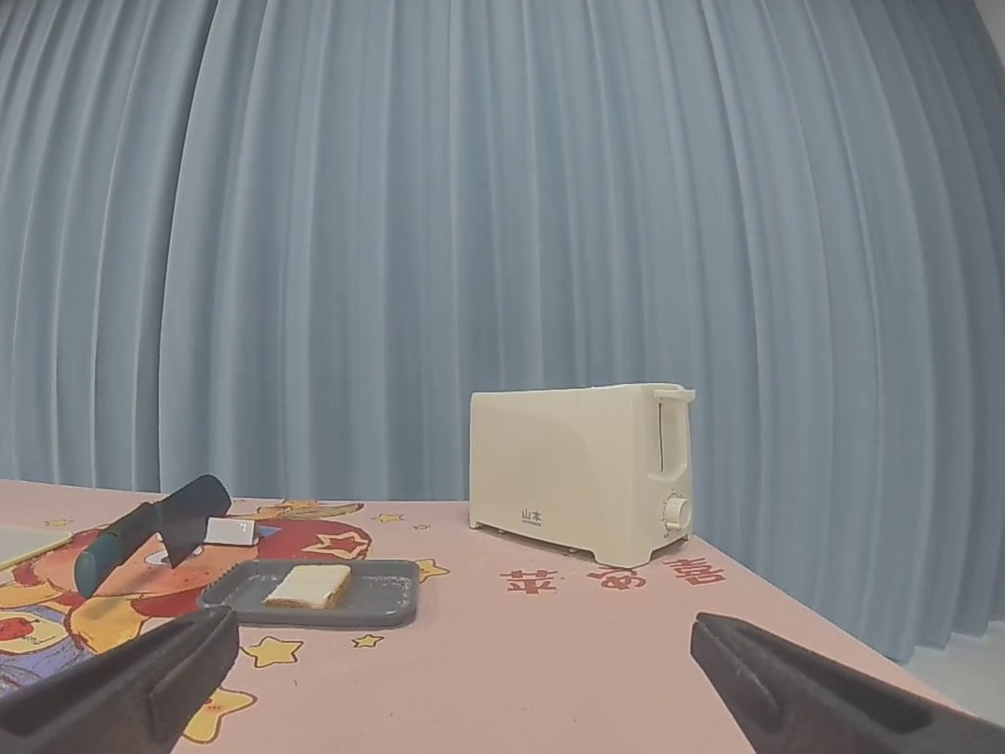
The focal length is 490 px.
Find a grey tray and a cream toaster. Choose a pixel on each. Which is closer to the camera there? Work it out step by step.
Grey tray: pixel (385, 587), depth ≈ 35.8 cm
Cream toaster: pixel (590, 467), depth ≈ 41.9 cm
Compare the depths: 35.8 < 41.9
Closer to the camera: grey tray
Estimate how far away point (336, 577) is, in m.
0.350
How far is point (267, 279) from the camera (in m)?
1.259
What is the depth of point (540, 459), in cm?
46.3
